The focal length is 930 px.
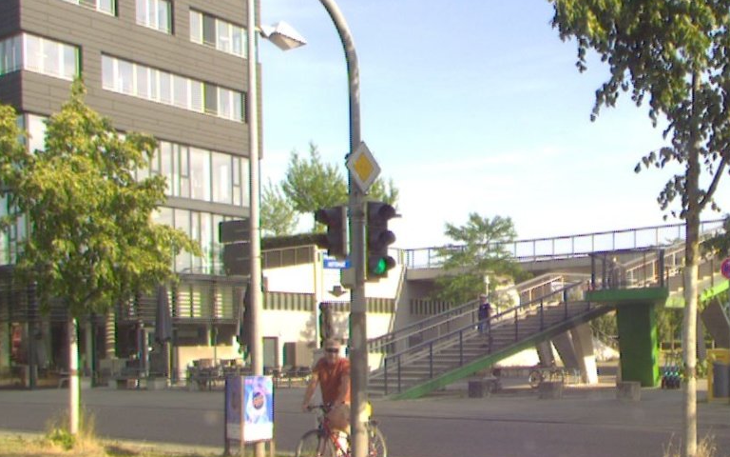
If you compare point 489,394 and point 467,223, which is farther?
point 467,223

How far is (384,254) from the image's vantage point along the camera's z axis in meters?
10.4

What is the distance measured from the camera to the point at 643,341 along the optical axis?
3172 cm

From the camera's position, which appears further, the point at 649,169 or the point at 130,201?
the point at 130,201

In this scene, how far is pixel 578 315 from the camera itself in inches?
1290

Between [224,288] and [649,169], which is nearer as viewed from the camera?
[649,169]

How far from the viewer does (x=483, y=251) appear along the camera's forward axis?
48.5 m

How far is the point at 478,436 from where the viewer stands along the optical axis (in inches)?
693

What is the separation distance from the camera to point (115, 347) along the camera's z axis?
45.9m

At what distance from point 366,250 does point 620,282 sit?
24.7 metres

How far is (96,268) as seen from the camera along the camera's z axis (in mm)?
13456

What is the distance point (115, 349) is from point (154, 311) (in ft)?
10.8

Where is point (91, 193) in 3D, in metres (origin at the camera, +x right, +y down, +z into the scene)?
(-3.96, -0.44, 14.69)

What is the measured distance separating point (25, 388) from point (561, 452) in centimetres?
3102

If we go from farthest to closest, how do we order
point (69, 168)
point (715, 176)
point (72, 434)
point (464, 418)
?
point (464, 418)
point (72, 434)
point (69, 168)
point (715, 176)

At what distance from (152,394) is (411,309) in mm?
31609

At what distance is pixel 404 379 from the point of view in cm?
2870

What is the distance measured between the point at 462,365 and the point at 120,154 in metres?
16.2

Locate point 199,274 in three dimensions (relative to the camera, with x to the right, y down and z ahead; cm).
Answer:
(-774, 223, 4637)

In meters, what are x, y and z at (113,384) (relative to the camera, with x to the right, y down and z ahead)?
(-9.77, 5.96, 38.22)

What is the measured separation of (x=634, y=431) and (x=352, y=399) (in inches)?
322

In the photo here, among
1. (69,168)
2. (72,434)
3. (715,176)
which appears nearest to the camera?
(715,176)

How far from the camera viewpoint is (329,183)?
201 ft
